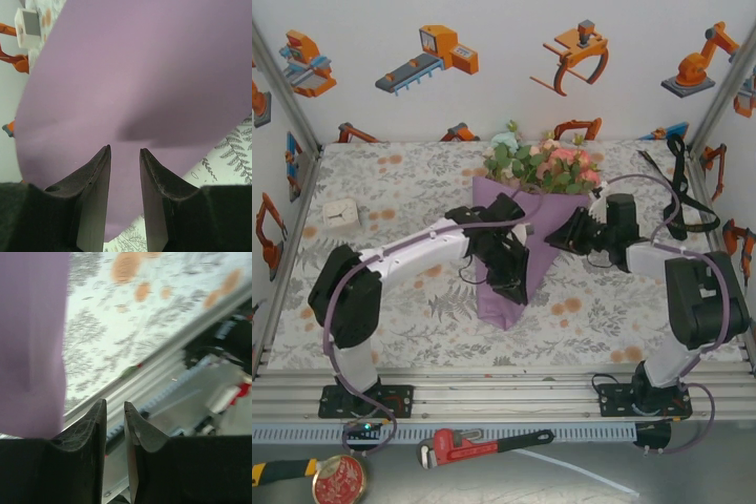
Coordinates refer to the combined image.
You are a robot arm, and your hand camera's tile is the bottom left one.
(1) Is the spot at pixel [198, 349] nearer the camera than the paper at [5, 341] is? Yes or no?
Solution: no
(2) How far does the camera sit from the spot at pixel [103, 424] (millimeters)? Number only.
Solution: 102
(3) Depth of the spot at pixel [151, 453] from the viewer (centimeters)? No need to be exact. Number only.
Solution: 4
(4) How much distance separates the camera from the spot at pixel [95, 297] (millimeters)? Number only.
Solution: 198
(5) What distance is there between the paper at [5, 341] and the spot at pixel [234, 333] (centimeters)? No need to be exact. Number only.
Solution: 35
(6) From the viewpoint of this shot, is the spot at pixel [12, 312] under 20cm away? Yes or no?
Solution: yes
